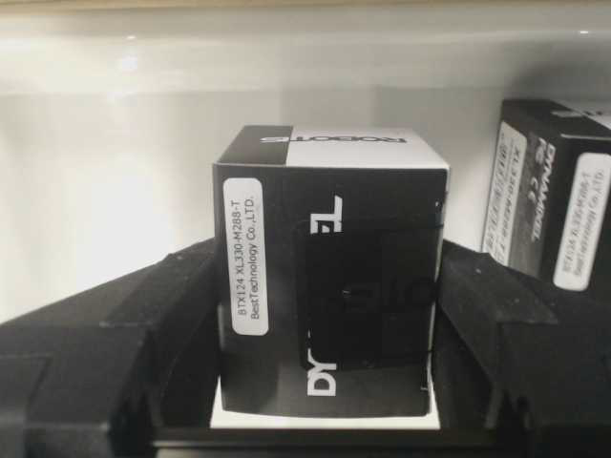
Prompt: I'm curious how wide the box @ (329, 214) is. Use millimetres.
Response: 44

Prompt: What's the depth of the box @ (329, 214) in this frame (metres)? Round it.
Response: 0.12

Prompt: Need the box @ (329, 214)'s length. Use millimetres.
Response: 65

